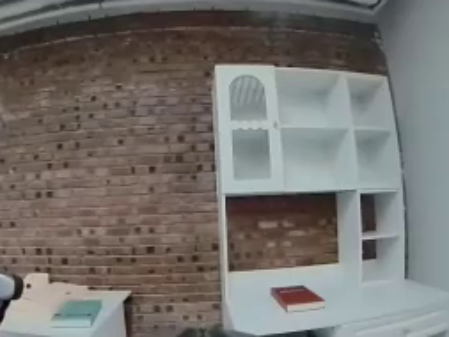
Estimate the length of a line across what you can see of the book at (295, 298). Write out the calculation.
True span ≈ 20.0 cm
Opposite edges: (275, 298), (322, 298)
Span in the image = 322 - 275 = 47 px
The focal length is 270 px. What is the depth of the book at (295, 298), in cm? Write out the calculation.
Depth = focal length × true span / span in the image = 270 × 20.0 / 47 = 114.9 cm
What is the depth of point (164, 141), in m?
1.57
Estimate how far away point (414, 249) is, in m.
1.48
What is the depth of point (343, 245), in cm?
142.7
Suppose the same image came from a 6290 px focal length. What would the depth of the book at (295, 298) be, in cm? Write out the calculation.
Depth = focal length × true span / span in the image = 6290 × 20.0 / 47 = 2676.6 cm
